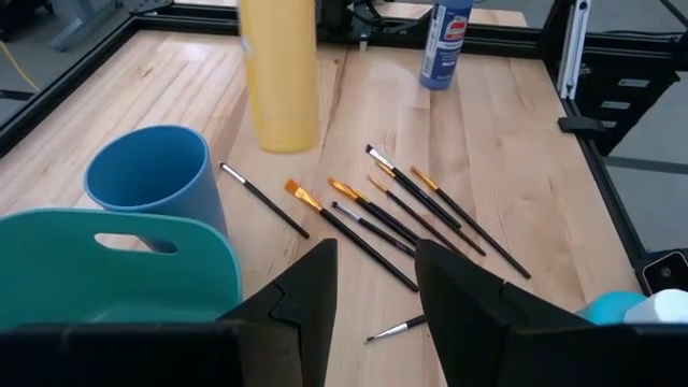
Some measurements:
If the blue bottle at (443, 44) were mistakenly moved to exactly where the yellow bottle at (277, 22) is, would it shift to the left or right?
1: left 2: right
1
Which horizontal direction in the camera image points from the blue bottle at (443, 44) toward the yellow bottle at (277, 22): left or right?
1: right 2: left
2
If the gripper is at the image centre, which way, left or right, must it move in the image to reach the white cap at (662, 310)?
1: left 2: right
2
